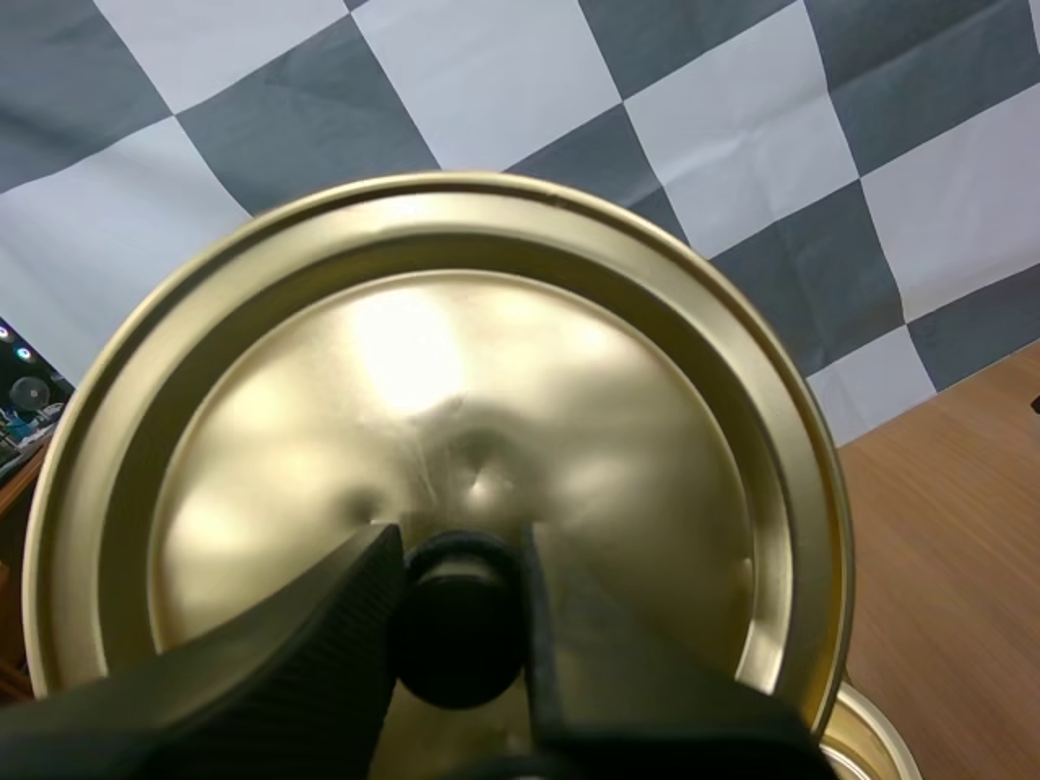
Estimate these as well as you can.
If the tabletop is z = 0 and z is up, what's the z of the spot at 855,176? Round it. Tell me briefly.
Its height is 9 inches.
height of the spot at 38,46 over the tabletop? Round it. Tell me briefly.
Its height is 25 inches.
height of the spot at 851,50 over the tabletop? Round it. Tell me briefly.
Its height is 13 inches.
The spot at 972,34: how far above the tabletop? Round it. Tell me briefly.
Its height is 12 inches.
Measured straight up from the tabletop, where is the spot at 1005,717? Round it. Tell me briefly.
It's 0 inches up.
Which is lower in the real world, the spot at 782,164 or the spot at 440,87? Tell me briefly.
The spot at 782,164 is lower.
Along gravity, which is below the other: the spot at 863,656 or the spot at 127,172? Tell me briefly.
It's the spot at 863,656.
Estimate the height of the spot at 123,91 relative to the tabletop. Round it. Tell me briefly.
Its height is 23 inches.
